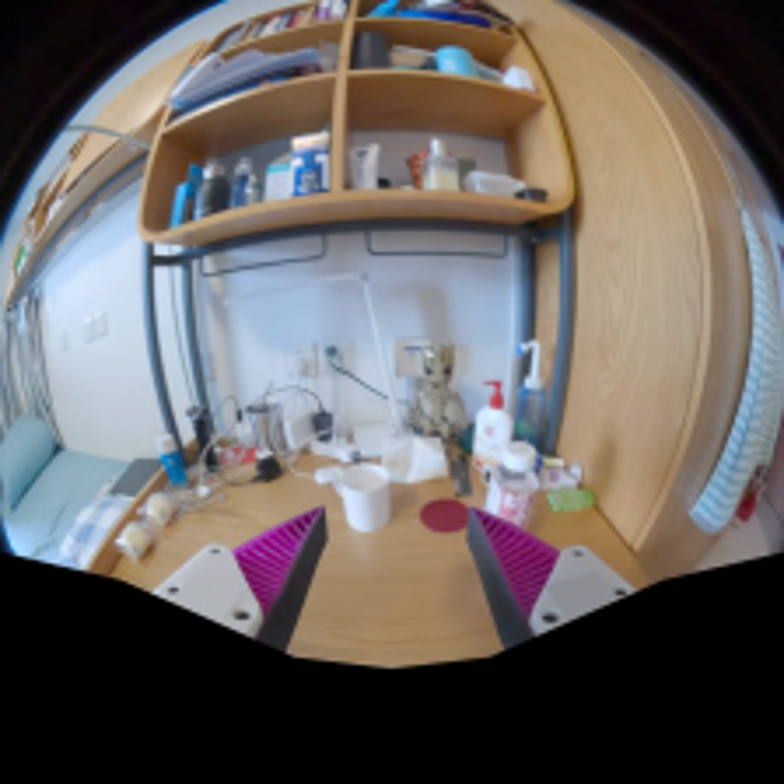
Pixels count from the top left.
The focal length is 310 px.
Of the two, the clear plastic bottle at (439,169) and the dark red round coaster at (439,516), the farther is the dark red round coaster.
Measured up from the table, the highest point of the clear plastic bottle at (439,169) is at 24in.
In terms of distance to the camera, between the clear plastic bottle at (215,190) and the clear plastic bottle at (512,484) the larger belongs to the clear plastic bottle at (215,190).
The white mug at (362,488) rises 4in from the table.
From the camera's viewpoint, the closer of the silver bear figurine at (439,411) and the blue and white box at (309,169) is the blue and white box.
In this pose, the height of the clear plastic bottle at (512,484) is 7in.
